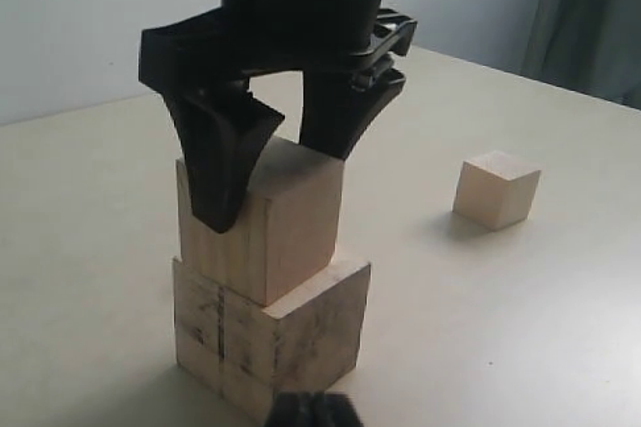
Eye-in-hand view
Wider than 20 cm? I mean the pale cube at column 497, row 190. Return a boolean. False
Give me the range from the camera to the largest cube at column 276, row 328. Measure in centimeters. 32.1 cm
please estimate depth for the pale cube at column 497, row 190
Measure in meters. 0.550 m
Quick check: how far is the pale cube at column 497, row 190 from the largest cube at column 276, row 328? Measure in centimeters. 30.3 cm
